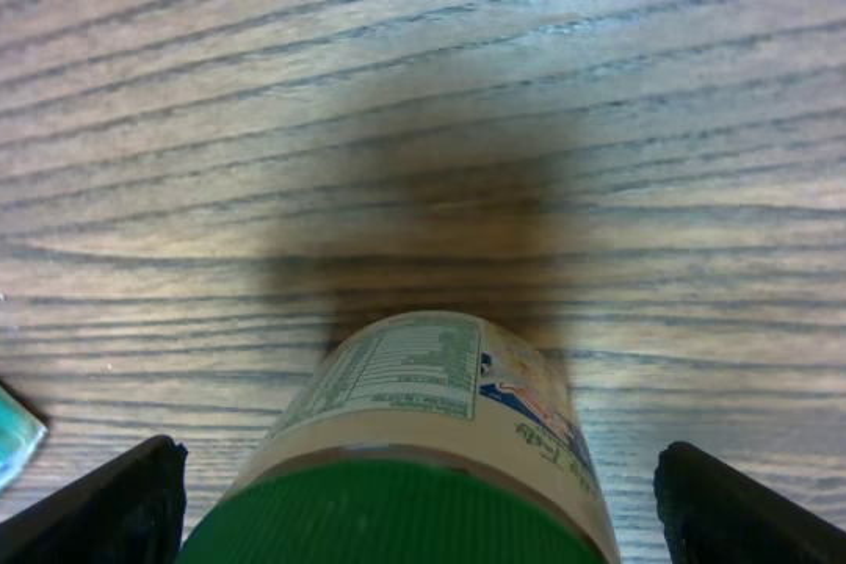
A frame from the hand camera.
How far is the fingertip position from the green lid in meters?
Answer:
roughly 0.042 metres
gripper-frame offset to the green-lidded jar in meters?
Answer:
0.001 metres left, 0.026 metres up, 0.026 metres back
